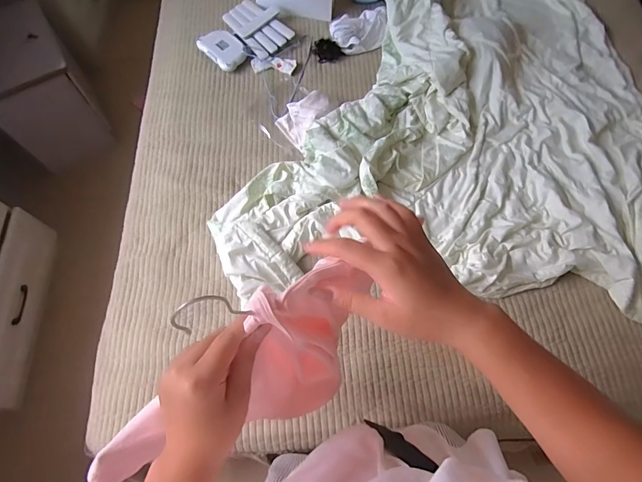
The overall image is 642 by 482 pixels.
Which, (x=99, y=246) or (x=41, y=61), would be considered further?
(x=99, y=246)

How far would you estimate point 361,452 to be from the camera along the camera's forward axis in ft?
1.346

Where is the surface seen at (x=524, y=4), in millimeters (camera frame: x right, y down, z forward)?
(771, -893, 1448)

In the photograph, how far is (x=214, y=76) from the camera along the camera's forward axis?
129.2 centimetres

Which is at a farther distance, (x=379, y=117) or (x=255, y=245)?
(x=379, y=117)

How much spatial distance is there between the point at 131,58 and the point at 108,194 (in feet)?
2.658

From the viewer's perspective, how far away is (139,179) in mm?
1161

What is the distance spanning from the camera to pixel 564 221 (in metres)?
1.057

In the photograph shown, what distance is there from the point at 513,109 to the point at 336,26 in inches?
26.00

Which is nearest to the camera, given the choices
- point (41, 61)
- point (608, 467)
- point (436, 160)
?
point (608, 467)

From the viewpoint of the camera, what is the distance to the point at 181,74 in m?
1.289

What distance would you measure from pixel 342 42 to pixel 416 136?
43.8 cm

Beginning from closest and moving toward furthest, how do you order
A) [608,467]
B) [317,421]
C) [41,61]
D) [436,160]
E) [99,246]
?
[608,467], [317,421], [436,160], [41,61], [99,246]

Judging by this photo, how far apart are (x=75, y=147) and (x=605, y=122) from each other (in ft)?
6.605

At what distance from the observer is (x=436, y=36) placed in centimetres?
123.5

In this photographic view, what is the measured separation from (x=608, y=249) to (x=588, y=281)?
3.81 inches

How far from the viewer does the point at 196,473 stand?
29.3cm

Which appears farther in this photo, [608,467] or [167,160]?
[167,160]

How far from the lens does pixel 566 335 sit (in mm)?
961

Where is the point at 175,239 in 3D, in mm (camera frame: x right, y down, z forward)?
(-406, -6, 1070)

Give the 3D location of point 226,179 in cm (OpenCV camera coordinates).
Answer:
(-28.0, -18.3, 113.2)

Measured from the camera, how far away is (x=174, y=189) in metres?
1.122

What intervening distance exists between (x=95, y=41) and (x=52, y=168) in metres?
0.706
